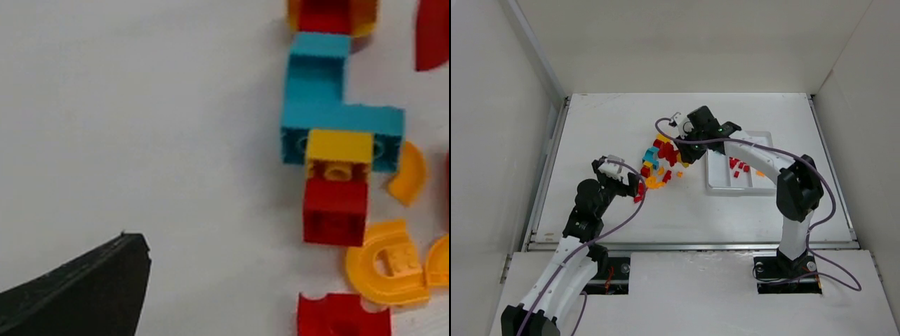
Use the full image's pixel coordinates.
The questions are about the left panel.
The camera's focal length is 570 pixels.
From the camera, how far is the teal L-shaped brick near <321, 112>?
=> around 28.7 cm
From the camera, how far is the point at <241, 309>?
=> around 30.2 cm
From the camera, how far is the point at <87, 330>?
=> around 11.8 cm
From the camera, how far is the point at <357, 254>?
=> around 29.8 cm
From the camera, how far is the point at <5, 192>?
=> around 36.4 cm
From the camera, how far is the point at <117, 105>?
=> around 38.6 cm
